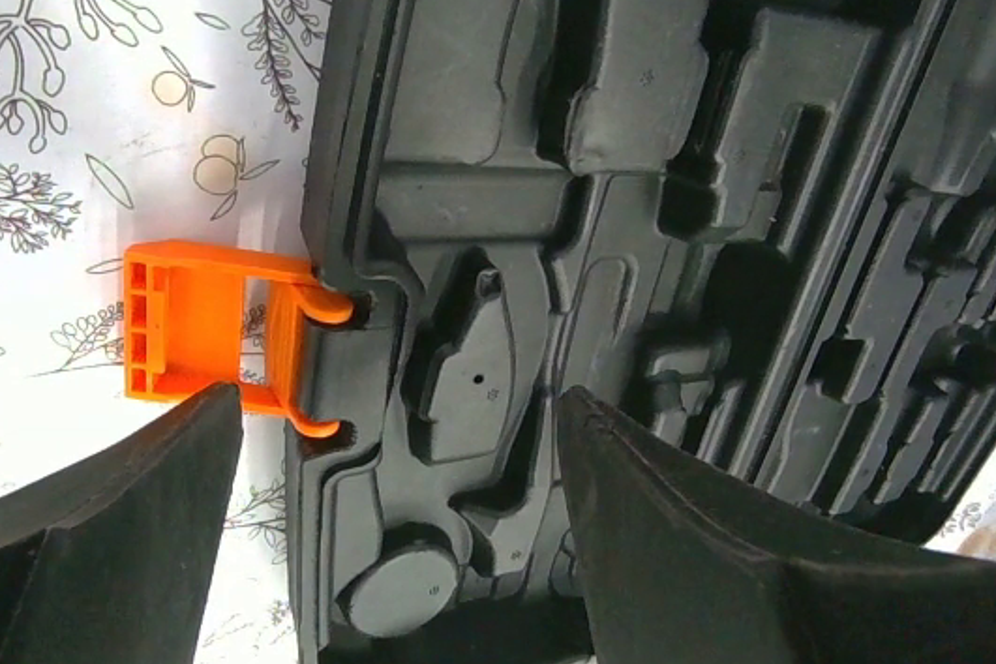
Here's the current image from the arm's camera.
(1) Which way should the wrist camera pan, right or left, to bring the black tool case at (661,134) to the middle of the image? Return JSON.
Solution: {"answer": "right"}
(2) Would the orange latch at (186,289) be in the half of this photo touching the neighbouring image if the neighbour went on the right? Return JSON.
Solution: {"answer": "no"}
